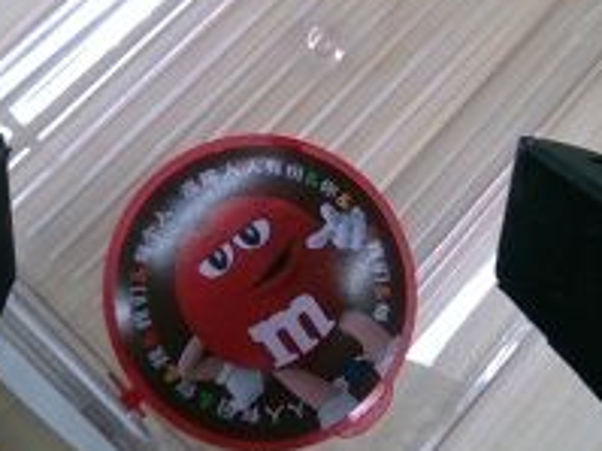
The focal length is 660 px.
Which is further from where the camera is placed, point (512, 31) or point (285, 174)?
point (512, 31)

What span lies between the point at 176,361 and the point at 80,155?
10.7 centimetres

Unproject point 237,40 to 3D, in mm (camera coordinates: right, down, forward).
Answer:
(-22, -64, 225)

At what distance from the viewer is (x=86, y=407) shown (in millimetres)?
199

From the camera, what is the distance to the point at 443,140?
234 mm

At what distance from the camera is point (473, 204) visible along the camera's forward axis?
0.765ft

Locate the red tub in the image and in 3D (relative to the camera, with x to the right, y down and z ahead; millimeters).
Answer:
(258, 283), at (-9, 11, 132)

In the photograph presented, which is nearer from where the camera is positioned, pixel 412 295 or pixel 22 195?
pixel 412 295

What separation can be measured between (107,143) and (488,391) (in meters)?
0.148

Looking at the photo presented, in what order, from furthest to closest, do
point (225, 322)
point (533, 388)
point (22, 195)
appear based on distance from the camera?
point (533, 388) > point (22, 195) > point (225, 322)

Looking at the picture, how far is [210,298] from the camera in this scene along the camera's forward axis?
0.130 metres

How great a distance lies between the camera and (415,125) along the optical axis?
23.3cm

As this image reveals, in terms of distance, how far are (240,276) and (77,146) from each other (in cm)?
10.6

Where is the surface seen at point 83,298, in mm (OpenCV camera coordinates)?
(-69, 23, 204)

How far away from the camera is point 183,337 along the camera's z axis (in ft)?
0.420

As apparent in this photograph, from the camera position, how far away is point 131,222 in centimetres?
13.2

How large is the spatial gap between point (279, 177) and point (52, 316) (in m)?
0.106

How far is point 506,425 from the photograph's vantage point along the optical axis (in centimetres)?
22.5
